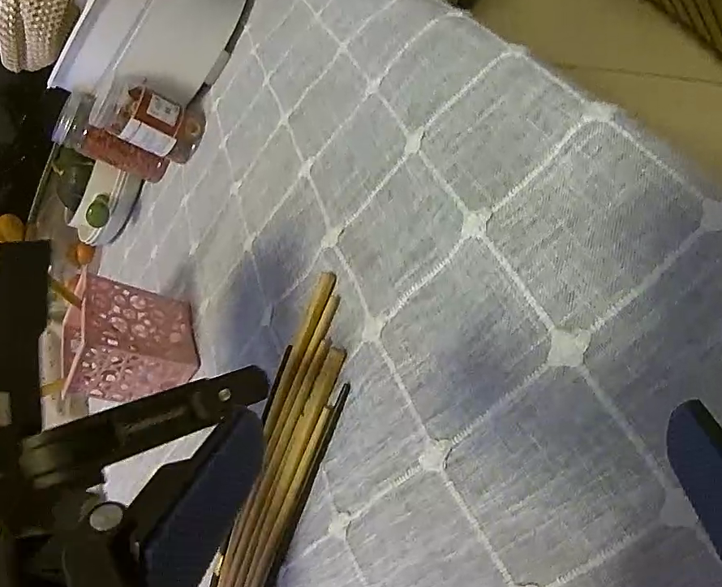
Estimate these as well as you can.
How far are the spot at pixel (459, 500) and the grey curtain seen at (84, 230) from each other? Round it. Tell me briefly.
I don't see any grey curtain in this image.
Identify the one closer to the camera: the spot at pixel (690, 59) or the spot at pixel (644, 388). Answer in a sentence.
Looking at the spot at pixel (690, 59) and the spot at pixel (644, 388), what sits nearer the lens is the spot at pixel (644, 388).
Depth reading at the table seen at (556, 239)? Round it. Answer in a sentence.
From the viewpoint of this photo, the table seen at (556, 239) is 0.18 metres away.
